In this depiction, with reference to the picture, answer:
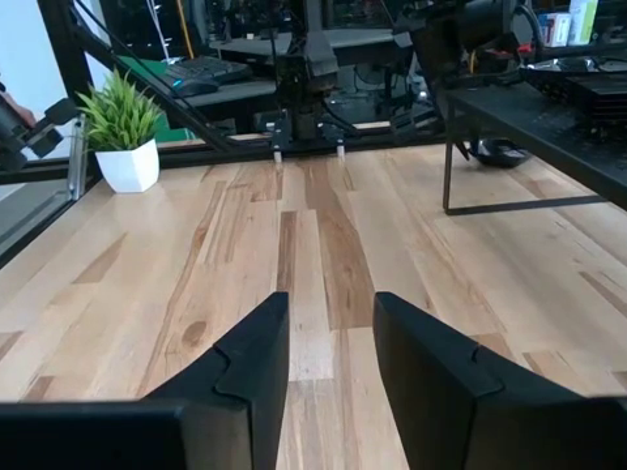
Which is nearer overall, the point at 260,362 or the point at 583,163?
the point at 260,362

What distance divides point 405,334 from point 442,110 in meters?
0.519

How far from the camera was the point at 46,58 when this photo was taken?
2.115m

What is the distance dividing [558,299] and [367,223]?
210 mm

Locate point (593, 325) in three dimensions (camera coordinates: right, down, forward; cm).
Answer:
(20.9, 6.8, 32.2)

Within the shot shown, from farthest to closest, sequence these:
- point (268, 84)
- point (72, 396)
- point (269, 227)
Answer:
point (268, 84) → point (269, 227) → point (72, 396)

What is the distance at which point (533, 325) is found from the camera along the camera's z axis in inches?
12.86

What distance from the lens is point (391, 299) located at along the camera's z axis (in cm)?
10.2

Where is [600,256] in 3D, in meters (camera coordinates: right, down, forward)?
(0.265, 0.020, 0.401)

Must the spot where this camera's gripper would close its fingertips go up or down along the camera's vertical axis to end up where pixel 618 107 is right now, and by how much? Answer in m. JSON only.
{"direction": "up", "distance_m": 0.093}

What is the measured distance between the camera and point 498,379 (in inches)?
2.52

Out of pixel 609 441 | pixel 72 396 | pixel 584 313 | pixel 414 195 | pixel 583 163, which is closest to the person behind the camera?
pixel 609 441

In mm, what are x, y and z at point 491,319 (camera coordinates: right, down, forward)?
(139, 66, 338)

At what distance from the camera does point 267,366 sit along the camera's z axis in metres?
0.070

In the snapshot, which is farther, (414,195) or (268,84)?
(268,84)

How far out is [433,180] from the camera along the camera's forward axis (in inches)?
23.33

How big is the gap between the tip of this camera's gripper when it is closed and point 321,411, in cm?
18.7

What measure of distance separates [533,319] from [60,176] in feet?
2.319

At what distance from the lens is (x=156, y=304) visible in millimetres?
385

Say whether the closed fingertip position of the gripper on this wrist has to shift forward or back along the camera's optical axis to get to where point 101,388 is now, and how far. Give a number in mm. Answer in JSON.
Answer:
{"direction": "forward", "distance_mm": 190}

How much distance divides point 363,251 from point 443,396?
0.376m

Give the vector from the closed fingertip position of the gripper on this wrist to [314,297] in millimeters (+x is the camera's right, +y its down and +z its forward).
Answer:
(-7, 35, 271)

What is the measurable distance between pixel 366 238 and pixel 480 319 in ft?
0.524

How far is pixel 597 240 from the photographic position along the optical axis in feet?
1.391

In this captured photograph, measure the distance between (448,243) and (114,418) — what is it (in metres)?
0.437

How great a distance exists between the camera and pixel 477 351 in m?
0.073

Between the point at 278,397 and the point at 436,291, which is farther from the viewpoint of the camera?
the point at 436,291
